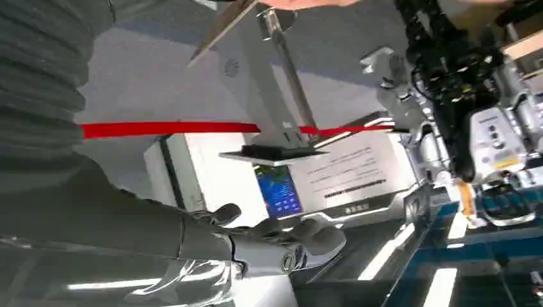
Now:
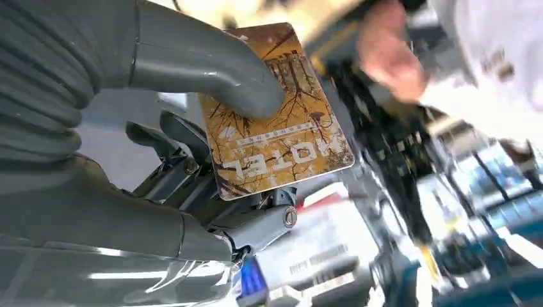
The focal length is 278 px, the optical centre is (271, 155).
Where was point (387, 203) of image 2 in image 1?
[430, 131]
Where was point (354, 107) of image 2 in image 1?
[413, 21]
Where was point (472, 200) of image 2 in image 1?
[539, 138]
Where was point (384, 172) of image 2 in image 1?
[434, 97]
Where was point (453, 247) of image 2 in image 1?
[500, 190]
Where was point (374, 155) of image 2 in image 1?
[425, 76]
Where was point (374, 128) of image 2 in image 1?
[433, 46]
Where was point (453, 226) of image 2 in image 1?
[505, 167]
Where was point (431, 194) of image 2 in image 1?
[486, 126]
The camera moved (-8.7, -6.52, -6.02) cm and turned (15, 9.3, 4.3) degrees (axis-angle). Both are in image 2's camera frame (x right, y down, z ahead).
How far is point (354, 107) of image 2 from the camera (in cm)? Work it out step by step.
In image 1: (413, 21)
Lens distortion: small
With the camera's turn undone = (413, 21) rotated by (-15, -9.3, -4.3) degrees = (345, 100)
Disparity in x = 345 - 354 = -9 px, too small to triangulate
Estimated depth ≈ 212.9 cm
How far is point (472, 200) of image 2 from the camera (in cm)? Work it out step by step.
In image 1: (539, 138)
Lens distortion: small
With the camera's turn undone = (539, 138) rotated by (-15, -9.3, -4.3) degrees = (466, 193)
Disparity in y = 193 - 200 = -7 px, too small to triangulate
Estimated depth ≈ 184.6 cm
